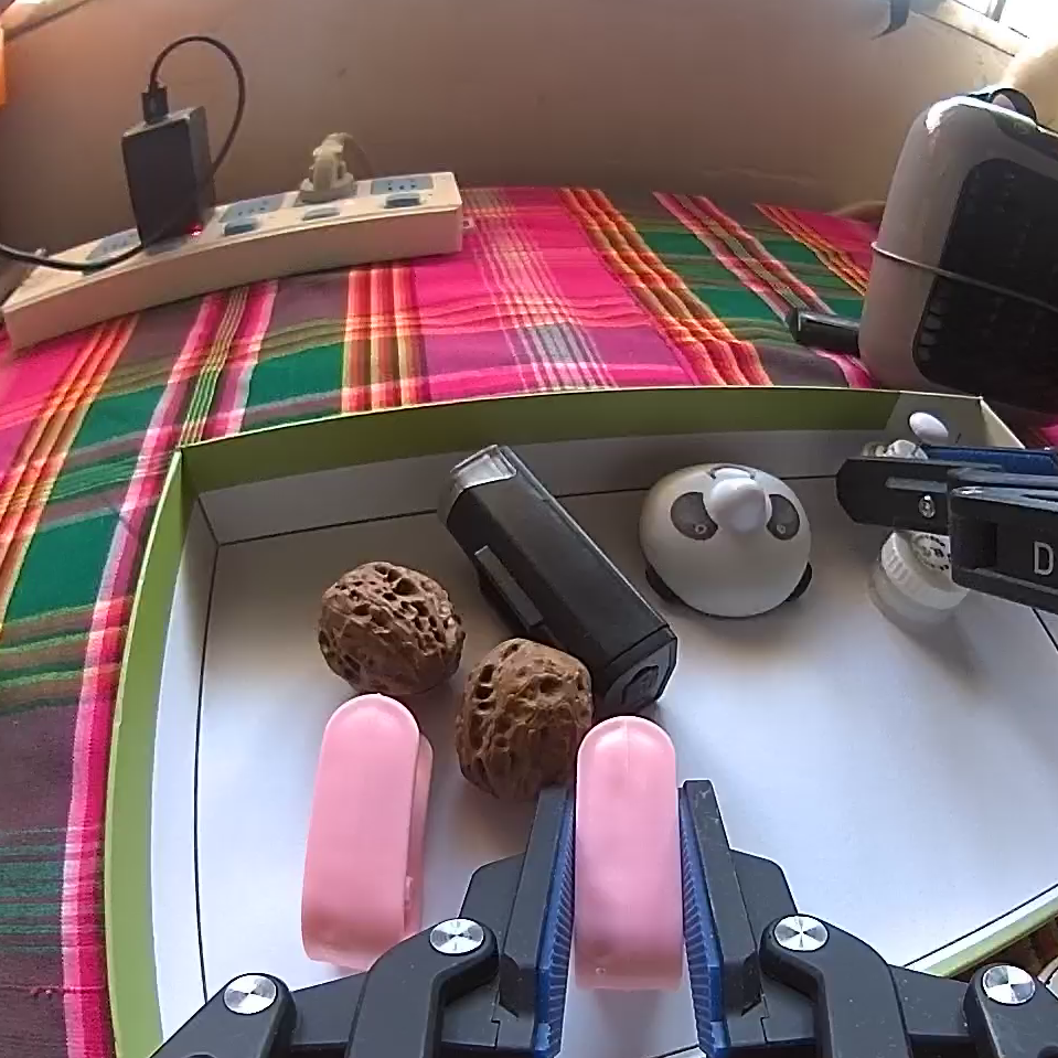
> If this photo were rotated 90 degrees counterclockwise, would the pink clip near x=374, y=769 end up below or above the white dome gadget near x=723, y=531?
Below.
> If the robot exchanged the positions of the white dome gadget and the pink clip, would the pink clip appear on the left or right of the white dome gadget?
Right.
> After a quarter turn clockwise of the image, which of the white dome gadget or the pink clip lies closer to the right edge?
The white dome gadget.
> If an editor dragged the two together until they overlapped, respecting occlusion by depth, which of the pink clip or the white dome gadget would get covered?
The white dome gadget.
> If the camera were focused on the pink clip, would switching to the white dome gadget mean focusing nearer?
No.
